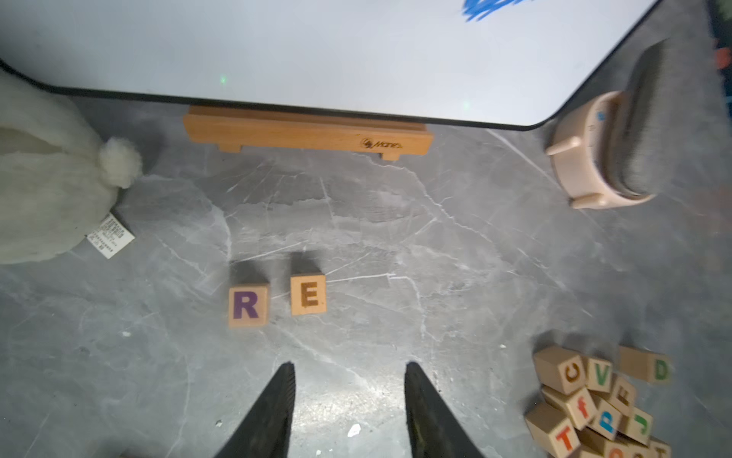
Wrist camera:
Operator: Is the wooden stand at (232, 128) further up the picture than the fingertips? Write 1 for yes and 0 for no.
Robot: 1
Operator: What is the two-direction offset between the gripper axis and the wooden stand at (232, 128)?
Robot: left by 3.4 inches, up by 2.6 inches
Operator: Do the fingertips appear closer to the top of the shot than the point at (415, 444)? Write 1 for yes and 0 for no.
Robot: 1
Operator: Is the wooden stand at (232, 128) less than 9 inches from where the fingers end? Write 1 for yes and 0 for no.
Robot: 1
